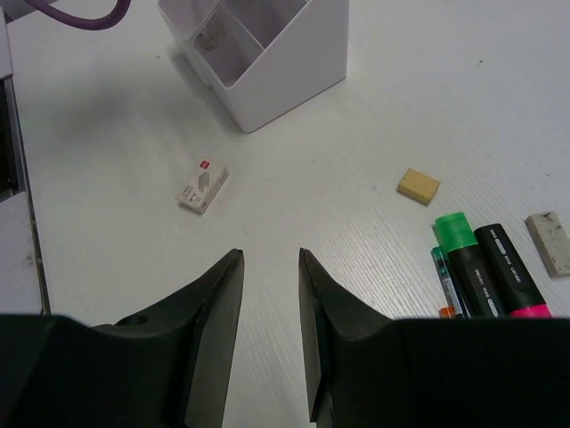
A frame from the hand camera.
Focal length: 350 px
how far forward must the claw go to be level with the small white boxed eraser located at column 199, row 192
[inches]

6.5 inches.

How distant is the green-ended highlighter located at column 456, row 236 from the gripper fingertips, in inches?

That's about 8.3 inches.

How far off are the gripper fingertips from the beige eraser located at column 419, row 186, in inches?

About 8.8 inches.

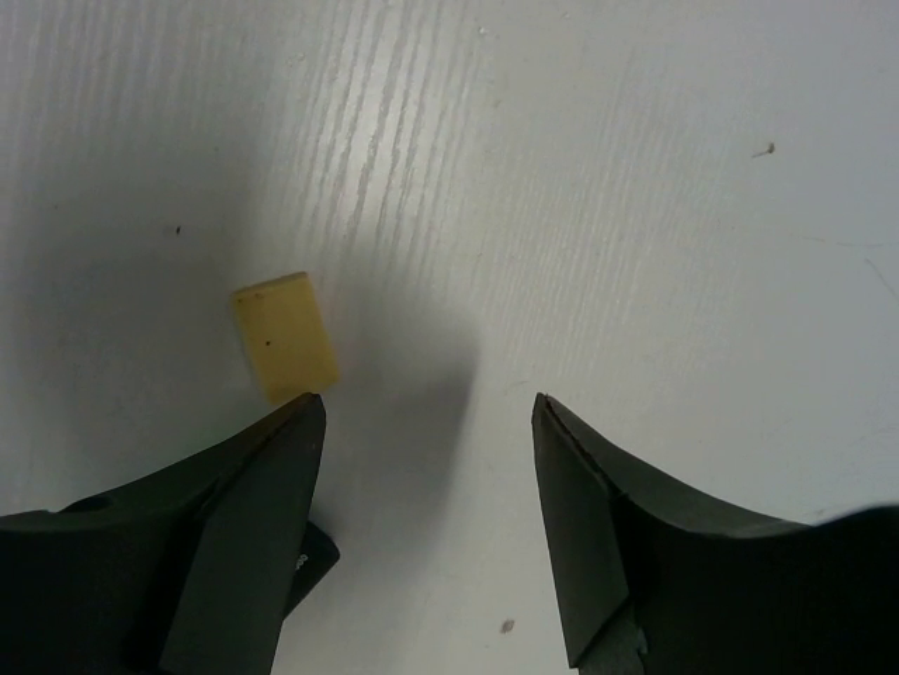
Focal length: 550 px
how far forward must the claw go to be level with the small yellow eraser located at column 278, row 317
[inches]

0.8 inches.

